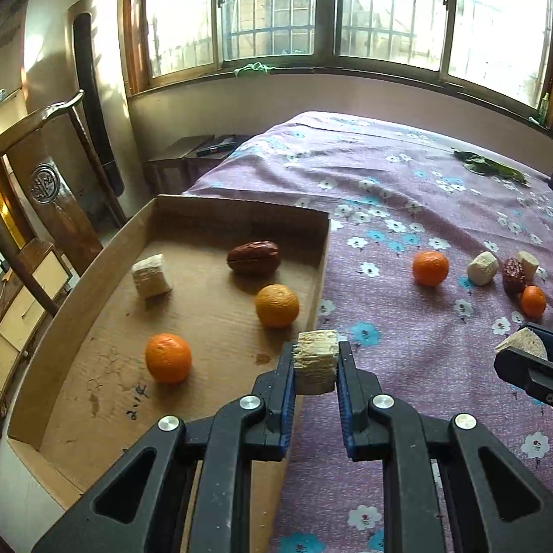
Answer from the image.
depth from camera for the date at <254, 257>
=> The date at <254, 257> sits 22.5 cm from the camera.
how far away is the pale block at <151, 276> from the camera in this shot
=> The pale block at <151, 276> lies at roughly 19.1 cm from the camera.
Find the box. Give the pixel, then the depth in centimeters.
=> <239, 215>, 26.7 cm
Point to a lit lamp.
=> I can't find the lit lamp in this picture.
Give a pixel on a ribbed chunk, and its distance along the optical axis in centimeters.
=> <316, 361>, 10.3 cm
